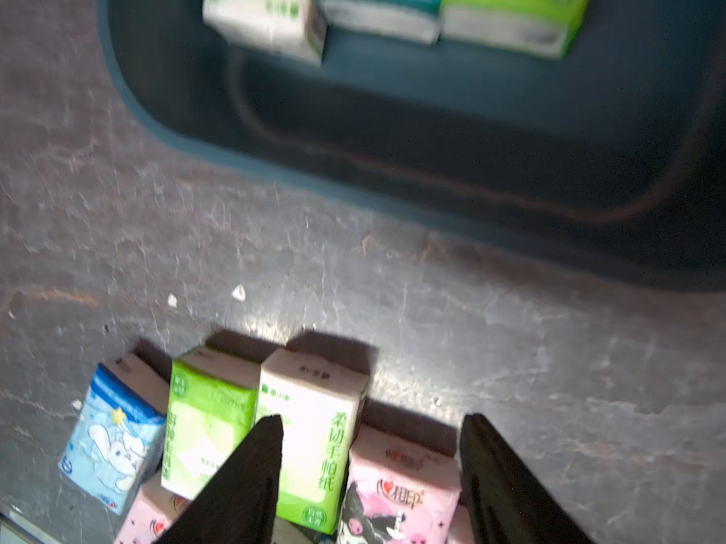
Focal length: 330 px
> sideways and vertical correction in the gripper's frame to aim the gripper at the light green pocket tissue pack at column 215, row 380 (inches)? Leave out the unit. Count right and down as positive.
-3, 2
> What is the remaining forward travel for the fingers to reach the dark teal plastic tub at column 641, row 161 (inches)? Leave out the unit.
3
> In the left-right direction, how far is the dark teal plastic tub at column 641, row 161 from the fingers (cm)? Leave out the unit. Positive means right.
12
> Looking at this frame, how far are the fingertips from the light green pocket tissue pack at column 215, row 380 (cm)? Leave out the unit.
11
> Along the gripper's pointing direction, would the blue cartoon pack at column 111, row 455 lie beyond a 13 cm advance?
No
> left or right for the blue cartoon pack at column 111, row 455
left
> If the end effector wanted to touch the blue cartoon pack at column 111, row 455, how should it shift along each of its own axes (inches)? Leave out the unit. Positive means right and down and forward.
-6, 4, 2
